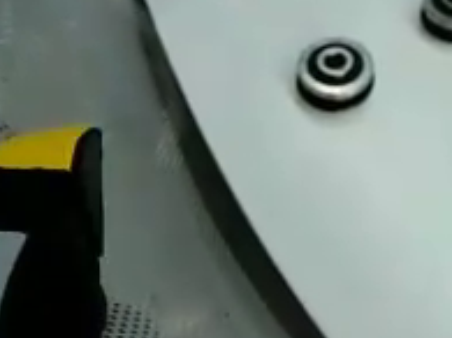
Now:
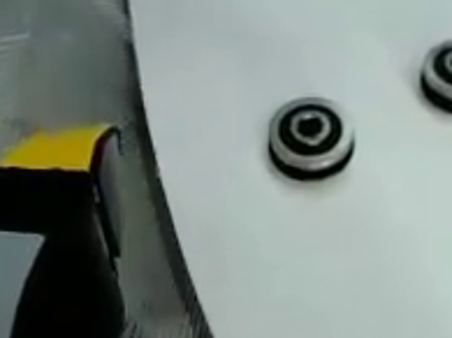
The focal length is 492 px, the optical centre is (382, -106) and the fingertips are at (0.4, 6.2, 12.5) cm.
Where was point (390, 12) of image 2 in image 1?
out of view
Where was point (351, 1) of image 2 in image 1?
out of view
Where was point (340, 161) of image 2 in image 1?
[363, 91]
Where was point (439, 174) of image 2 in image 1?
[449, 96]
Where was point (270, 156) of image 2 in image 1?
[298, 90]
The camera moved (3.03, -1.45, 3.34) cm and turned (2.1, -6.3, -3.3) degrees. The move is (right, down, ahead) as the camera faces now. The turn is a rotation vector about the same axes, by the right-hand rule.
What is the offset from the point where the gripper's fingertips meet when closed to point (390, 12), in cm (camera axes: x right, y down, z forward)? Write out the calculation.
In image 1: out of view, so can't triangulate
Depth ~ 31.9 cm
Right of the camera ~ 0.6 cm
Down from the camera ~ 7.8 cm
From the fingertips = (right, down, depth) - fingertips = (0.6, 7.8, 31.9) - (0.4, 6.2, 12.5) = (0.2, 1.6, 19.4) cm
Would closing now pinch that exact spot? no
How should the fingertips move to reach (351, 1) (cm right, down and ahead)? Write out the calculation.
In image 1: out of view, so can't triangulate
Depth ~ 32.7 cm
Right of the camera = (x - centre x) * depth / focal length = (351 - 382) * 32.7 / 492 = -2.1 cm
Down from the camera = (y - centre y) * depth / focal length = (1 - (-106)) * 32.7 / 492 = 7.1 cm
From the fingertips = (right, down, depth) - fingertips = (-2.1, 7.1, 32.7) - (0.4, 6.2, 12.5) = (-2.5, 0.9, 20.2) cm
Would closing now pinch that exact spot? no
